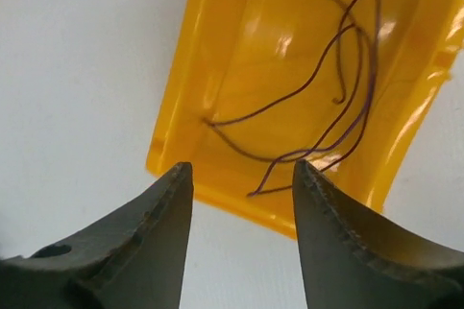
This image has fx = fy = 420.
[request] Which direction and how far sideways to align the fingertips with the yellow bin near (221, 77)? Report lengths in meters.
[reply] 0.011m to the left
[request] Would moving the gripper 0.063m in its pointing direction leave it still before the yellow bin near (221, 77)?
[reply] yes
